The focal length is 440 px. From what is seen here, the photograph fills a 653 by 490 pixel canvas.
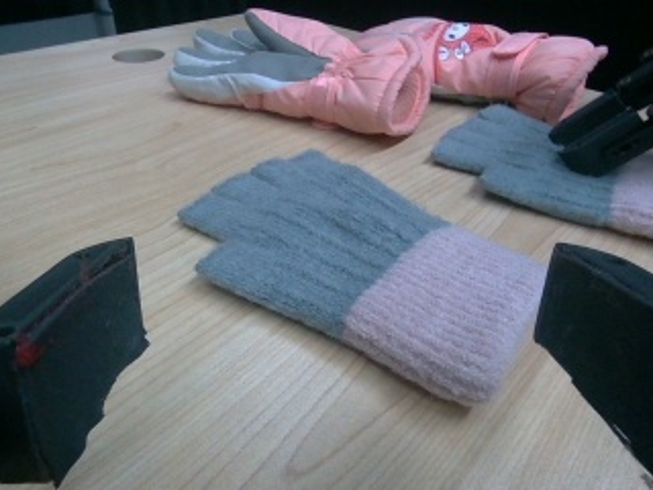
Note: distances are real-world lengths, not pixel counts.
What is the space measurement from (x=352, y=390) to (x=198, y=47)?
333 mm

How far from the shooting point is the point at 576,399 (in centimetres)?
15.1

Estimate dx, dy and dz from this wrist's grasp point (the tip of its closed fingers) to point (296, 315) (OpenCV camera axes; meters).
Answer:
(-0.014, 0.019, 0.048)

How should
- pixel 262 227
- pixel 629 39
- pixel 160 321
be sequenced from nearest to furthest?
pixel 160 321 → pixel 262 227 → pixel 629 39

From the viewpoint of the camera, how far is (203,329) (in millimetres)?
160

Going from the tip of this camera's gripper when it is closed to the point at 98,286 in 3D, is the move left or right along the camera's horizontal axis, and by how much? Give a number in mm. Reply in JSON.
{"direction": "left", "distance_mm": 43}

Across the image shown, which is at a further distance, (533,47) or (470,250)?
(533,47)

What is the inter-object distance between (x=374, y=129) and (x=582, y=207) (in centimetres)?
12.3

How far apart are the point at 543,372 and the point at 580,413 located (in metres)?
0.016

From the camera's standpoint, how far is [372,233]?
0.634ft

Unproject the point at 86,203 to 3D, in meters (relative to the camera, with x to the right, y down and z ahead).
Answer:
(-0.123, -0.021, 0.218)

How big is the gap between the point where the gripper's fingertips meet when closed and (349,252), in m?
0.071

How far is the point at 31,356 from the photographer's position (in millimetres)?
59

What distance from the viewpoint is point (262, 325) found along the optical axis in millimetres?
164

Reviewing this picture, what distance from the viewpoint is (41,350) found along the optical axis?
0.061 meters

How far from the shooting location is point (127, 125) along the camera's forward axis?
0.966 ft

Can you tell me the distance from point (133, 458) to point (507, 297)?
0.426 ft

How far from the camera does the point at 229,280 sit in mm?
168

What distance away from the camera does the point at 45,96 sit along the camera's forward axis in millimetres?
328

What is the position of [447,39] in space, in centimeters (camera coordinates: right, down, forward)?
(9.3, -15.9, 34.8)

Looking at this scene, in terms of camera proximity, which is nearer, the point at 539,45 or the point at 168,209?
the point at 168,209

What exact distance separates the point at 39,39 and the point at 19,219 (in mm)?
1402

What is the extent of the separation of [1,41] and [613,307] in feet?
5.226

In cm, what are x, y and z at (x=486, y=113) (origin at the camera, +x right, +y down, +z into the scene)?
(10.9, -9.0, 31.0)

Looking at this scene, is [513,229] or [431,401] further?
[513,229]

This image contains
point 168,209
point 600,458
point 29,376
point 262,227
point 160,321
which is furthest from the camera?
point 168,209

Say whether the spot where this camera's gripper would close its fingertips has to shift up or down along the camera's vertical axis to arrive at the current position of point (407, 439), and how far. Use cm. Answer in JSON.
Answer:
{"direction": "down", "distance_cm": 5.2}
